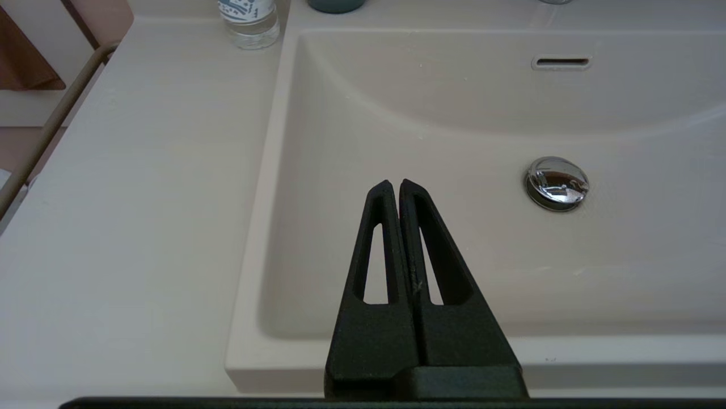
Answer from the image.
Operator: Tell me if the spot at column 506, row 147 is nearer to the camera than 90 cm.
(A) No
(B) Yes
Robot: B
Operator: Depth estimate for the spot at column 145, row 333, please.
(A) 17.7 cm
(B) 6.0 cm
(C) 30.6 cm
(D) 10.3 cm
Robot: C
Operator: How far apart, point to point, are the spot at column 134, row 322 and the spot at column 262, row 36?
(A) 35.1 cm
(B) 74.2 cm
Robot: A
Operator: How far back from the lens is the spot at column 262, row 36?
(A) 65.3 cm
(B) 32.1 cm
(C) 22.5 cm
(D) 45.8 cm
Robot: D
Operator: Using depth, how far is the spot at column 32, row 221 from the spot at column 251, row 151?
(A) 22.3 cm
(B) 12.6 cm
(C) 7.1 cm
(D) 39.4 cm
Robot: A
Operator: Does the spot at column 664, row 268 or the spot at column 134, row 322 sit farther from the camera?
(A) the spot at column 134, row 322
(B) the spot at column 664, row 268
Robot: B
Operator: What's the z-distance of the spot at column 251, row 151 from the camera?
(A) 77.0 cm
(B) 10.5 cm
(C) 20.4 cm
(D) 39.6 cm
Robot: D
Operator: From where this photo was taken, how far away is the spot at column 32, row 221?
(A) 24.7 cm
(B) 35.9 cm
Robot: B
